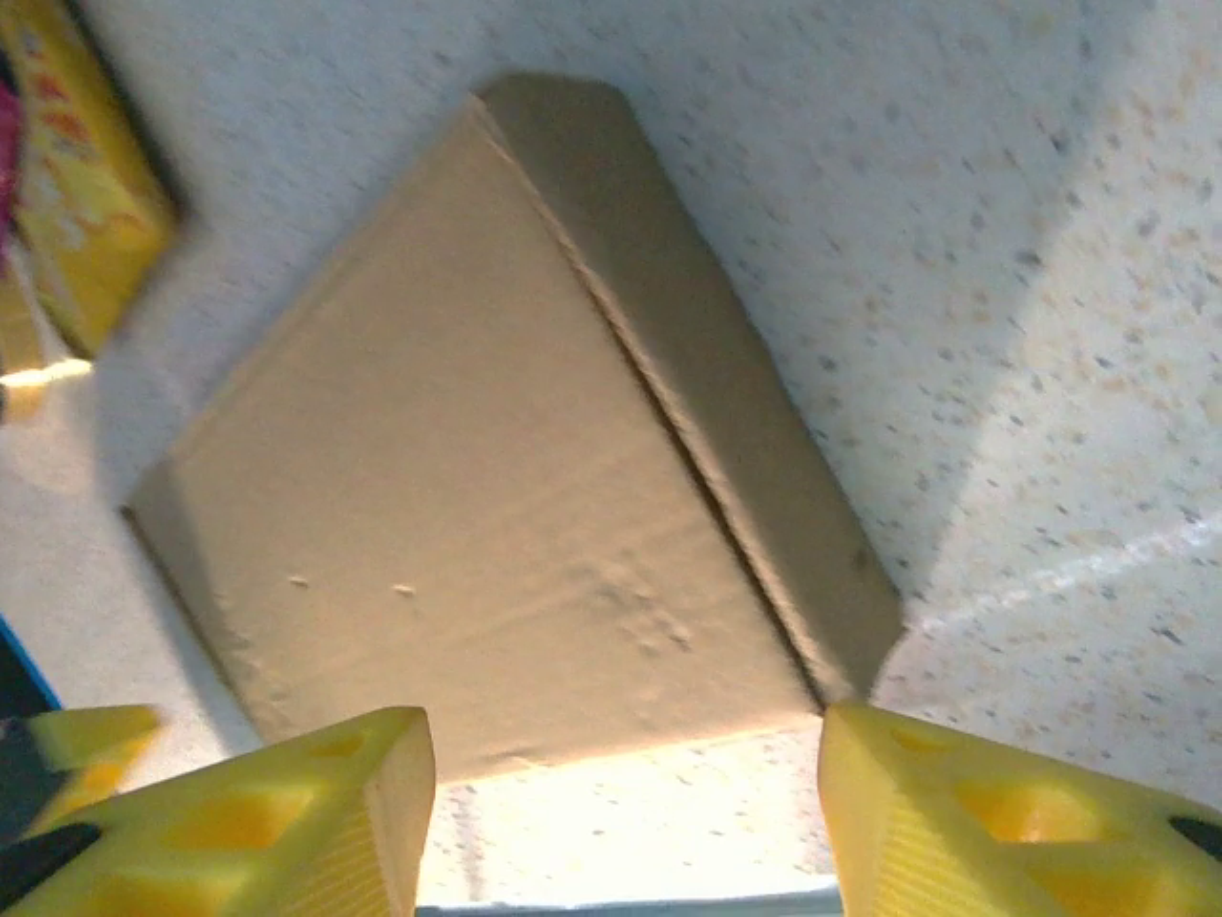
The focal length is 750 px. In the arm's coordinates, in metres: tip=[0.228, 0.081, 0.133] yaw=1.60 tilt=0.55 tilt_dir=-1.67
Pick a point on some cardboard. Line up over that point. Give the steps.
Cardboard: at (510, 488)
Going straight down, the gripper lands at: (876, 439)
Offset right in the image ≈ -0.078 m
Offset up in the image ≈ -0.011 m
Image right, in the arm's axes = (cos(yaw), sin(yaw)) = (cos(1.60), sin(1.60)) = (-0.029, 1.000)
Image up, in the arm's axes = (-sin(yaw), cos(yaw)) = (-1.000, -0.029)
Move = offset right × image right + offset up × image up = -0.078 × (-0.029, 1.000) + (-0.011) × (-1.000, -0.029) = (0.013, -0.078) m
New position = tip + move = (0.228, 0.081) + (0.013, -0.078) = (0.241, 0.003) m
Distance to move = √(0.013² + (-0.078)²) = 0.079 m
Lined up before moving (within 0.02 m)? 0.079 ≥ 0.02, so no
